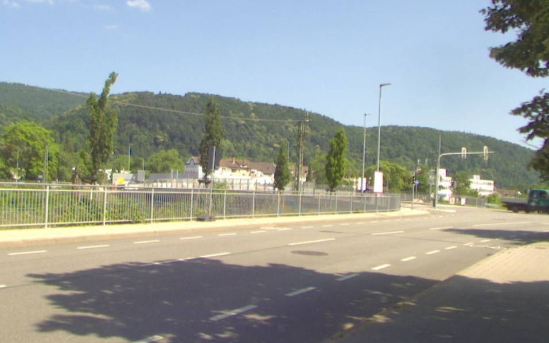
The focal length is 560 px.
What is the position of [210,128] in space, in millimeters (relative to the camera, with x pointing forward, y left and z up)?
(26330, 3035, 1930)

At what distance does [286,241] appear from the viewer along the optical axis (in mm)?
16042

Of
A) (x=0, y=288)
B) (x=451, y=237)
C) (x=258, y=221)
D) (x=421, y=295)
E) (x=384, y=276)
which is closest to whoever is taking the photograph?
(x=0, y=288)

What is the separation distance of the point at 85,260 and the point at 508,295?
7172 millimetres

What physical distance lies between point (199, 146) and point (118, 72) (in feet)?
21.5

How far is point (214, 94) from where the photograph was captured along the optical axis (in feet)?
86.8

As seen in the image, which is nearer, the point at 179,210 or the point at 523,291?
the point at 523,291

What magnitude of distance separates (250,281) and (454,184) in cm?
7043

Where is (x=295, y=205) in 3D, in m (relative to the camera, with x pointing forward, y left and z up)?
(31.09, -1.06, -1.77)

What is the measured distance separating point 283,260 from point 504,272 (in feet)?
14.0

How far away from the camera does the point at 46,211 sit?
19428mm

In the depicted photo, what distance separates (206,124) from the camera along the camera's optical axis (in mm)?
26292

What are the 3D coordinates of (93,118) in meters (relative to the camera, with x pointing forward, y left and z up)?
(20.16, 6.66, 1.88)

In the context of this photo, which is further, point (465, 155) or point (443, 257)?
point (465, 155)

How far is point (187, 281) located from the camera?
8764 millimetres

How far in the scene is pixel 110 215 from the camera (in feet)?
62.3

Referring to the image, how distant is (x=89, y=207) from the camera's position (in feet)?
62.0

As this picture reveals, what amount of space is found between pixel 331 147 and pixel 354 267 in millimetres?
27146

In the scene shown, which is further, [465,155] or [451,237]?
[465,155]

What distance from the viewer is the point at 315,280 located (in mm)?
9793

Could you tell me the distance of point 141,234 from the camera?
55.3ft

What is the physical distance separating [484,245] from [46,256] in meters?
13.8

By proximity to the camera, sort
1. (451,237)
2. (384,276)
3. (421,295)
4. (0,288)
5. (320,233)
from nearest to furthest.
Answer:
(0,288) < (421,295) < (384,276) < (320,233) < (451,237)
